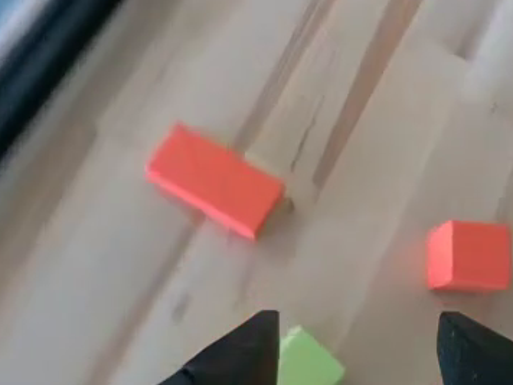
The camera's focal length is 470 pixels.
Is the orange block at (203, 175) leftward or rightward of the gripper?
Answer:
Left
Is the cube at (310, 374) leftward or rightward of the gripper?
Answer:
Left
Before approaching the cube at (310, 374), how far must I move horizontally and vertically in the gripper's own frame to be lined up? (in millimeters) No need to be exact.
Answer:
16 millimeters to the left, 59 millimeters down
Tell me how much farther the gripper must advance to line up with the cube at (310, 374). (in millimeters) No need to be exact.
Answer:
~70 millimeters
